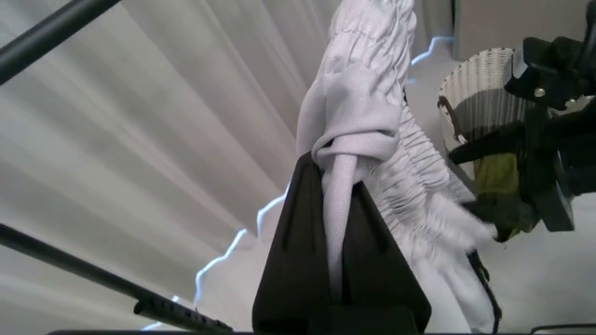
In this image, the depth of the spot at pixel [208, 249] is roughly 1.4 m.
In this image, the depth of the spot at pixel [524, 26] is roughly 1.3 m.
In this image, the depth of the spot at pixel [92, 290] is roughly 1.1 m.
In this image, the depth of the spot at pixel [287, 15] is roughly 1.2 m.
In this image, the depth of the spot at pixel [16, 157] is roughly 0.8 m.
In this image, the depth of the spot at pixel [184, 300] is roughly 1.3 m.
